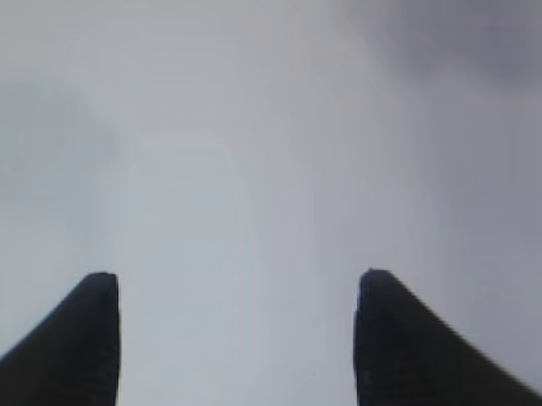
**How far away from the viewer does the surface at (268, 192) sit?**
334 millimeters

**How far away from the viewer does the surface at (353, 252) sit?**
332 millimeters

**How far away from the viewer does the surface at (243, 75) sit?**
332 millimeters

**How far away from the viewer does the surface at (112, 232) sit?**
339 millimeters

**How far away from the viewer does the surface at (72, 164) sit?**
339 millimeters

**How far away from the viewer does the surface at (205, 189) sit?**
335 millimeters

